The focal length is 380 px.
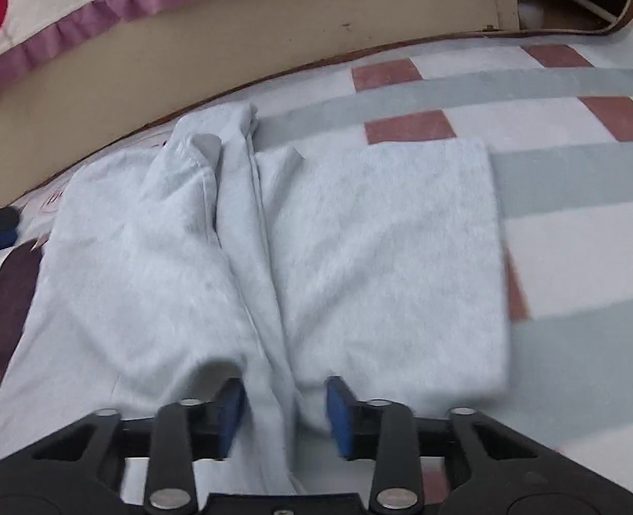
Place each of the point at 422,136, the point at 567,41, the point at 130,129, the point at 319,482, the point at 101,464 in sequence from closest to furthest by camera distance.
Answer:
the point at 101,464 → the point at 319,482 → the point at 422,136 → the point at 567,41 → the point at 130,129

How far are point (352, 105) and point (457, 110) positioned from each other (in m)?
0.098

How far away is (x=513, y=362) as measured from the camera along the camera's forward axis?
0.550 feet

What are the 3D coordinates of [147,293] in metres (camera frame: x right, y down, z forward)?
(-0.107, 0.021, 0.232)

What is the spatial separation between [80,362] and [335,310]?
186mm

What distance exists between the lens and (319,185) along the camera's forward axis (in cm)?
28.3

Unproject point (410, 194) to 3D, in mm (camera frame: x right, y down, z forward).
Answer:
(63, -43, 253)

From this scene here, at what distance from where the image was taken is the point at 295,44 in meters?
0.426

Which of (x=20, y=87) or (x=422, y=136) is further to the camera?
(x=20, y=87)

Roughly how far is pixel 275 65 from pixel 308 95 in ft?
0.330

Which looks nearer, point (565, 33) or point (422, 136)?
point (422, 136)

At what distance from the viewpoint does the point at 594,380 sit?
5.81 inches

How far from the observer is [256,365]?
160 millimetres

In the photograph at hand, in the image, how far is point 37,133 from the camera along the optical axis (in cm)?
48.0

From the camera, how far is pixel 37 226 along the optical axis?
1.430 ft

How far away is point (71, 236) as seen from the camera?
0.331 meters

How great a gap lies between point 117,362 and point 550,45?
0.527 meters

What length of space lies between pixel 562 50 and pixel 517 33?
0.231 feet

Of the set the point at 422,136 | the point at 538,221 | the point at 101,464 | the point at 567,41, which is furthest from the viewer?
the point at 567,41

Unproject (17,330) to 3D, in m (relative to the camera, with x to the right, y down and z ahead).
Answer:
(-0.297, 0.065, 0.301)

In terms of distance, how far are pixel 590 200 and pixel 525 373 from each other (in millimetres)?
132

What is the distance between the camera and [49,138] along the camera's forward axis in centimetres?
49.1

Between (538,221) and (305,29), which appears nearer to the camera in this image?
(538,221)
